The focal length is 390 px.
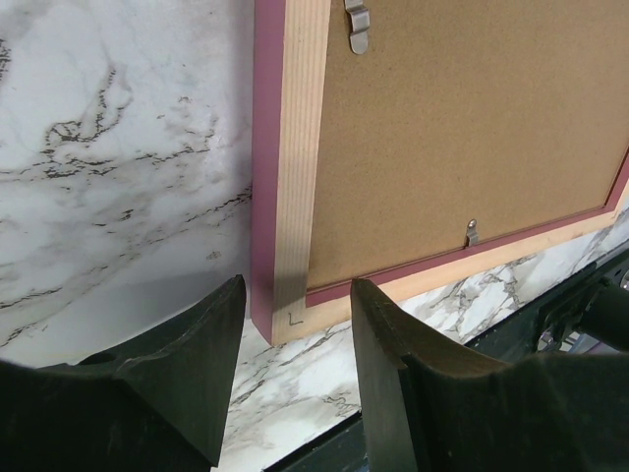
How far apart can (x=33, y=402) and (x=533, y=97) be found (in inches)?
9.34

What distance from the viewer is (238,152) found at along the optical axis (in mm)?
136

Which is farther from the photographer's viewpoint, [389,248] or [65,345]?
[389,248]

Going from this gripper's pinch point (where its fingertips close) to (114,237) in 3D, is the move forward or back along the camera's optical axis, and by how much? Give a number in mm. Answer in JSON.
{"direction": "back", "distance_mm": 25}

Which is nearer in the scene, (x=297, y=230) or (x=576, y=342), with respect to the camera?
(x=297, y=230)

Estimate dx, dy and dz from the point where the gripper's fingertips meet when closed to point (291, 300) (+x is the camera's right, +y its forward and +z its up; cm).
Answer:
(-0.4, 0.1, -0.5)

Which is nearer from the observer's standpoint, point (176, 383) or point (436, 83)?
point (176, 383)

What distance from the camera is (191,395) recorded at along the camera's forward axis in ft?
0.28

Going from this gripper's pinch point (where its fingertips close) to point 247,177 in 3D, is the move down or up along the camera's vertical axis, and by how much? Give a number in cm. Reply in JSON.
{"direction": "up", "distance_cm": 4.2}

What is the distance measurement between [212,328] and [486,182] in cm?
17.1

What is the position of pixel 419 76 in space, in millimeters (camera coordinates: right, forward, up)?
(41, 154, 66)

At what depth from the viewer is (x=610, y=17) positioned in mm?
217

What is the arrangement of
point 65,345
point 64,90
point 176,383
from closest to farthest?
1. point 176,383
2. point 64,90
3. point 65,345

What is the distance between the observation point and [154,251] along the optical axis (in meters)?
0.13

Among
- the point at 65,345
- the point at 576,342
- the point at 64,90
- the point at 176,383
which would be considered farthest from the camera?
the point at 576,342

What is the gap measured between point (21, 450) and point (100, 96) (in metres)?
0.10

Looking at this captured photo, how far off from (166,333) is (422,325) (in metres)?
0.06

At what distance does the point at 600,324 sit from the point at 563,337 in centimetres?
3.8

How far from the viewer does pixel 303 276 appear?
0.15 meters

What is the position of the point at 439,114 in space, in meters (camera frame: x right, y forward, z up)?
(0.054, 0.169, 0.056)

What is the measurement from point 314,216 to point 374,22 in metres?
0.07

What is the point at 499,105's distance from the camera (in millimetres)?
190

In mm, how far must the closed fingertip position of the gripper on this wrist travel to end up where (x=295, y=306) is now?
9

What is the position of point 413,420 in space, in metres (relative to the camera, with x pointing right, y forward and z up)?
(0.015, 0.062, -0.029)

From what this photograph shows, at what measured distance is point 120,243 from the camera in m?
0.13

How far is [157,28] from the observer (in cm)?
10.8

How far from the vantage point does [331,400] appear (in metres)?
0.23
